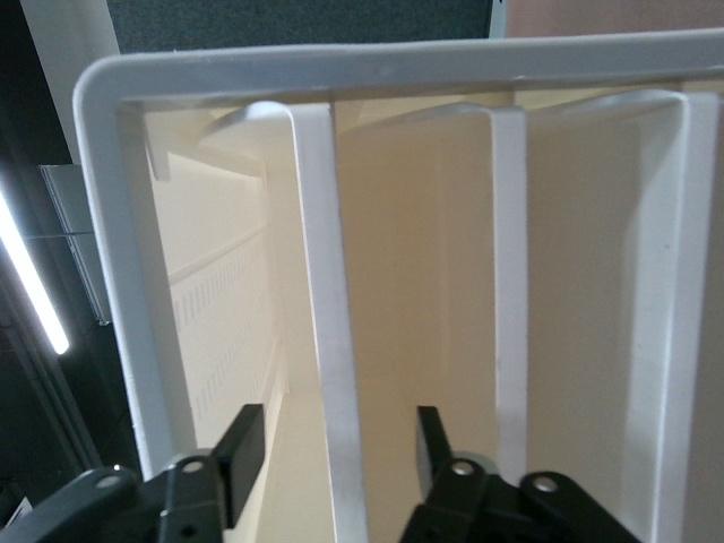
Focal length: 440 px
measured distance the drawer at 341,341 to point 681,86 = 14.8 centimetres
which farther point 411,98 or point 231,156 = Point 231,156
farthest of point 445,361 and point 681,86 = Point 445,361
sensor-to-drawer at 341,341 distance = 14.4 centimetres
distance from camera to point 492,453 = 17.7 centimetres
